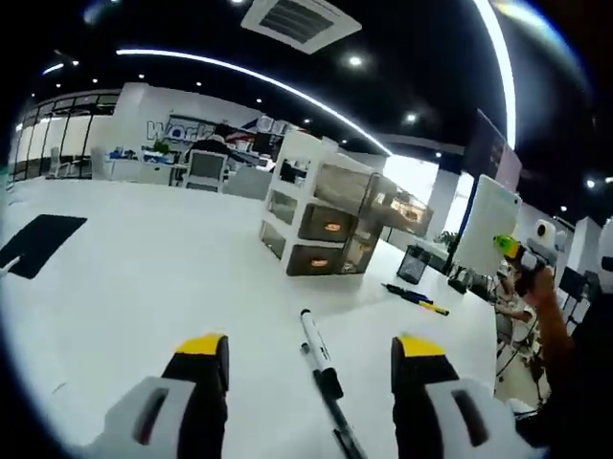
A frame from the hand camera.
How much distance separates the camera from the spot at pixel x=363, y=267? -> 46.8 cm
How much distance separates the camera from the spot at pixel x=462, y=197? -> 374.0 cm
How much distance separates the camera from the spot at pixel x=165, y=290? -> 20.5 cm
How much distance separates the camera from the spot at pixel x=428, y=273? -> 73.2 cm
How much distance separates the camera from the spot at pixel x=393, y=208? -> 25.9 cm
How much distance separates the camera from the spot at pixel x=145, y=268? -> 22.1 cm
